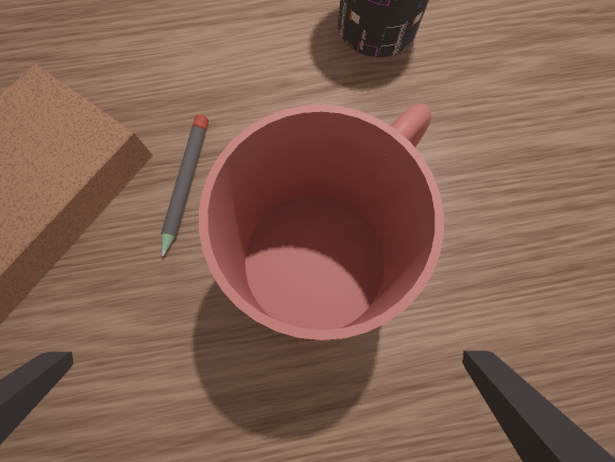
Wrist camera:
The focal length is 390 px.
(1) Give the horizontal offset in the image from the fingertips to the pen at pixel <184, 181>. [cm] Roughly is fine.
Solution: left 6 cm
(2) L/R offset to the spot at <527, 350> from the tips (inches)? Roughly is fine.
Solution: right 5 in
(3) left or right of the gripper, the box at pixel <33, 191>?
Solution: left
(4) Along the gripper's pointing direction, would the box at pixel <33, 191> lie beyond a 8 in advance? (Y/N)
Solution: N
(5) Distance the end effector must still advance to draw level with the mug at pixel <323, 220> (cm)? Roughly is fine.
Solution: 13 cm
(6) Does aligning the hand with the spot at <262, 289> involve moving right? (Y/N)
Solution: N
